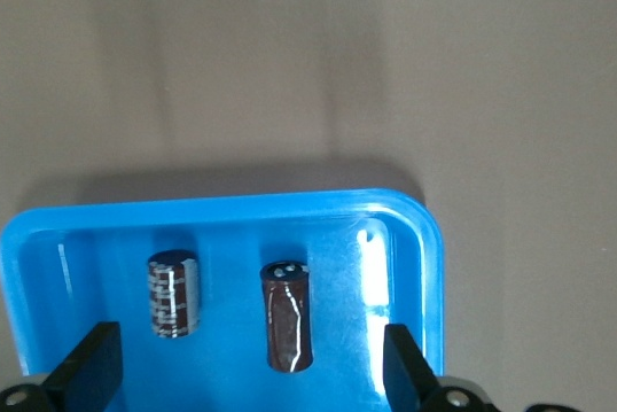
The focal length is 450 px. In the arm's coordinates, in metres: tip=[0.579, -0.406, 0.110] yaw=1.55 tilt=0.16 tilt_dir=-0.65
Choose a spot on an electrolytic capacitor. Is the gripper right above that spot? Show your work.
Electrolytic capacitor: at (173, 269)
Spot straight below the gripper: (280, 239)
Offset right in the picture ≈ -0.061 m
Offset up in the picture ≈ -0.010 m
Picture right, in the arm's axes = (cos(yaw), sin(yaw)) = (cos(1.55), sin(1.55)) = (0.021, 1.000)
Picture up, in the arm's axes = (-sin(yaw), cos(yaw)) = (-1.000, 0.021)
Move = offset right × picture right + offset up × picture up = -0.061 × (0.021, 1.000) + (-0.010) × (-1.000, 0.021) = (0.009, -0.061) m
New position = tip + move = (0.579, -0.406) + (0.009, -0.061) = (0.588, -0.467) m
Distance to move = √(0.009² + (-0.061)²) = 0.062 m
Lined up (within 0.02 m)? 0.062 ≥ 0.02, so no
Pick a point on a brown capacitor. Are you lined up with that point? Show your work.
Brown capacitor: at (284, 280)
Spot straight below the gripper: (280, 239)
Offset right in the picture ≈ 0.005 m
Offset up in the picture ≈ -0.014 m
Picture right, in the arm's axes = (cos(yaw), sin(yaw)) = (cos(1.55), sin(1.55)) = (0.021, 1.000)
Picture up, in the arm's axes = (-sin(yaw), cos(yaw)) = (-1.000, 0.021)
Move = offset right × picture right + offset up × picture up = 0.005 × (0.021, 1.000) + (-0.014) × (-1.000, 0.021) = (0.014, 0.005) m
New position = tip + move = (0.579, -0.406) + (0.014, 0.005) = (0.593, -0.401) m
Distance to move = √(0.014² + 0.005²) = 0.015 m
Lined up (within 0.02 m)? 0.015 < 0.02, so yes
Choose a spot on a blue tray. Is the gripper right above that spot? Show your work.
Blue tray: at (203, 389)
Spot straight below the gripper: (280, 239)
Offset right in the picture ≈ -0.057 m
Offset up in the picture ≈ -0.112 m
Picture right, in the arm's axes = (cos(yaw), sin(yaw)) = (cos(1.55), sin(1.55)) = (0.021, 1.000)
Picture up, in the arm's axes = (-sin(yaw), cos(yaw)) = (-1.000, 0.021)
Move = offset right × picture right + offset up × picture up = -0.057 × (0.021, 1.000) + (-0.112) × (-1.000, 0.021) = (0.111, -0.059) m
New position = tip + move = (0.579, -0.406) + (0.111, -0.059) = (0.690, -0.465) m
Distance to move = √(0.111² + (-0.059)²) = 0.126 m
Lined up (within 0.02 m)? 0.126 ≥ 0.02, so no
